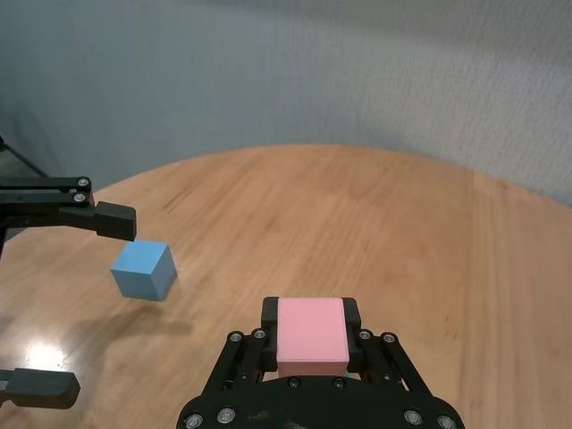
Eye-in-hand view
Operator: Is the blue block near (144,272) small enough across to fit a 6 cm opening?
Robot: yes
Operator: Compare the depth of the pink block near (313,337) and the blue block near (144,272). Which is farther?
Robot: the blue block
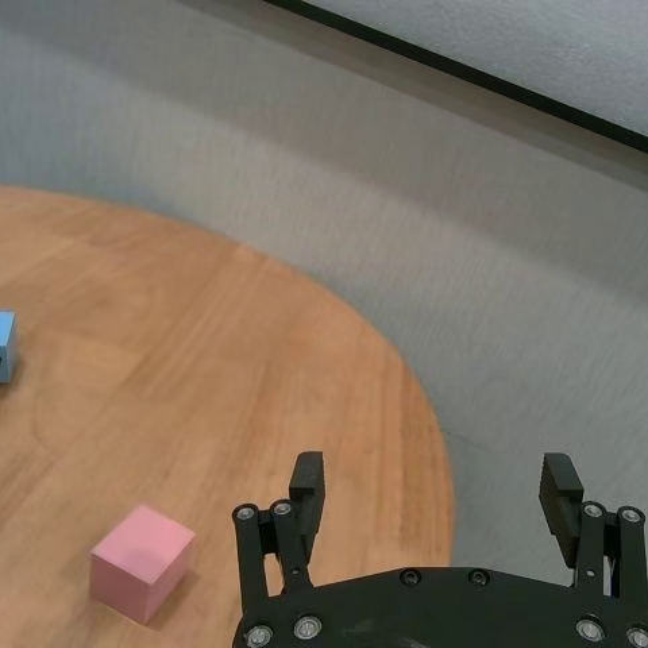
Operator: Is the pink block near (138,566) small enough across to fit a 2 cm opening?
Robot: no
